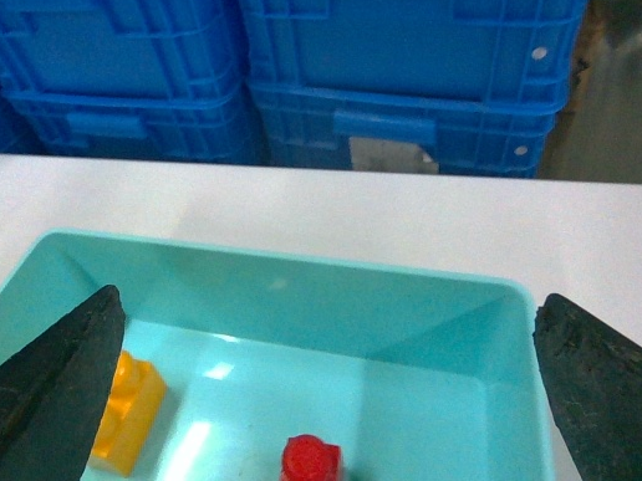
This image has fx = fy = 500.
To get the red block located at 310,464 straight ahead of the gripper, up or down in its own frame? down
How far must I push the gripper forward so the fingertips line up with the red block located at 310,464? 8 centimeters
